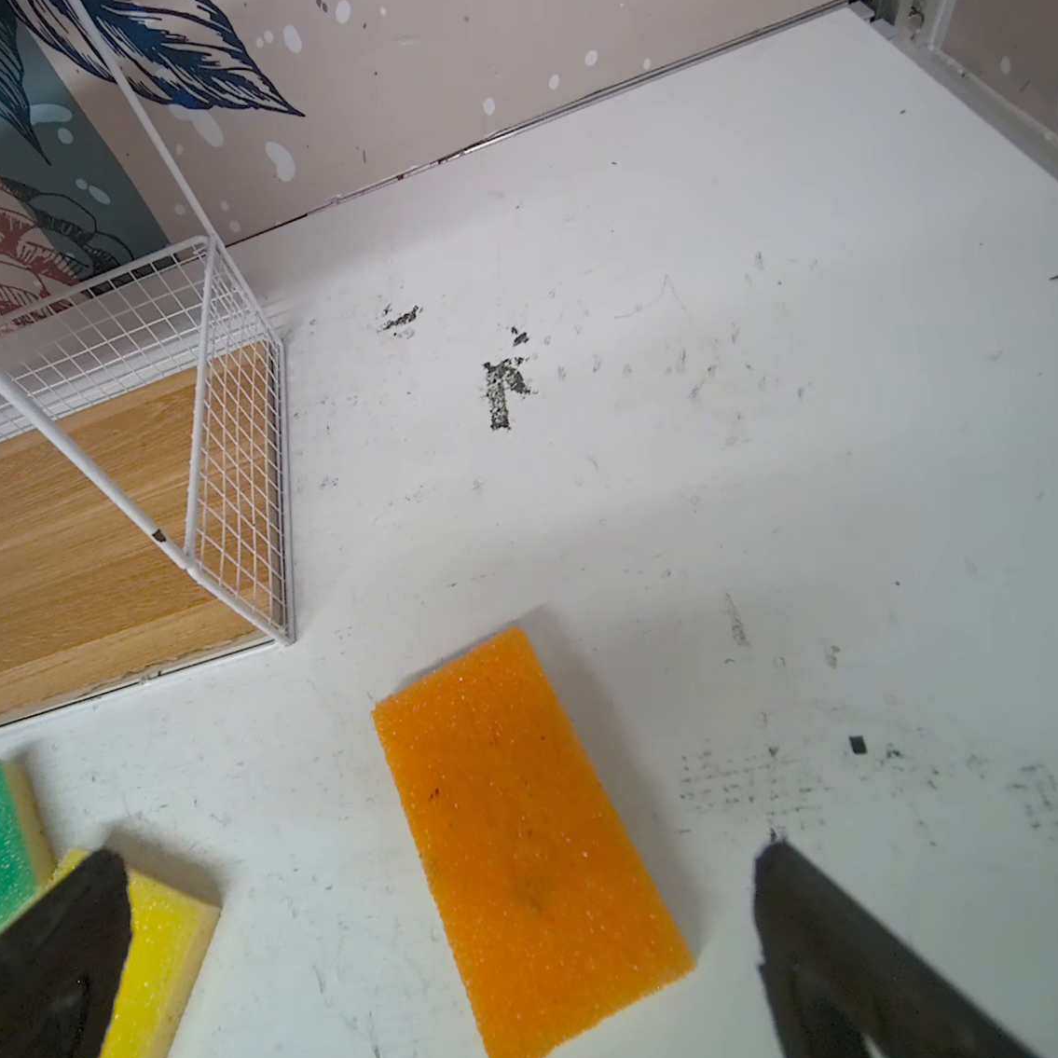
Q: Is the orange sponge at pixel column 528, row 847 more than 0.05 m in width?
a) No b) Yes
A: b
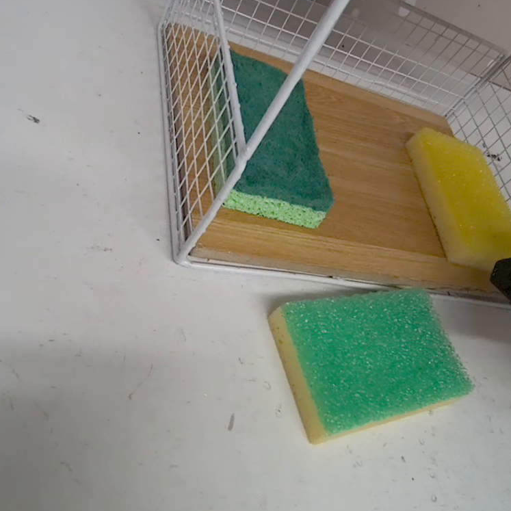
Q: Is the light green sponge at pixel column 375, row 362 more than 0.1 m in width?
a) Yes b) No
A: b
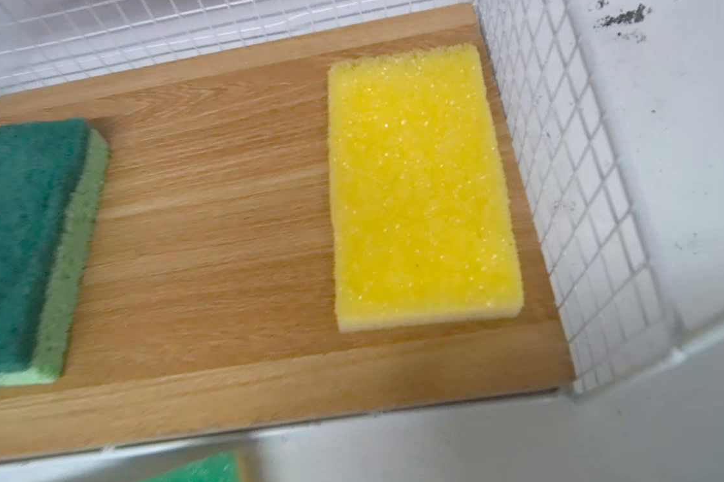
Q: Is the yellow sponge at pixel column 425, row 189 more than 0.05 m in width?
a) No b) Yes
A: b
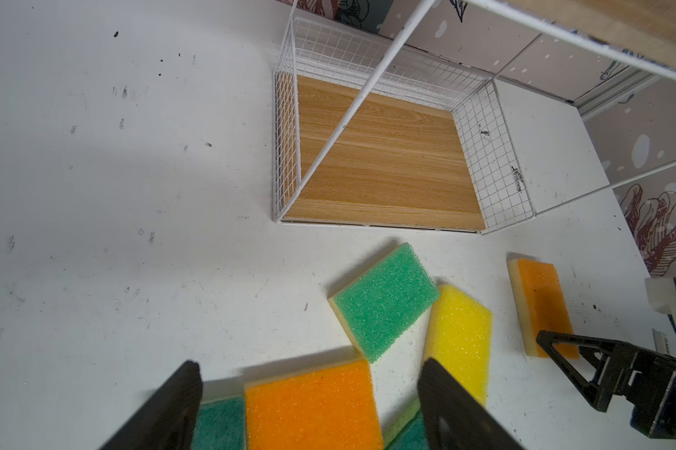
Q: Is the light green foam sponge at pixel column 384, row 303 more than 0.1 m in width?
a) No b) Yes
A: a
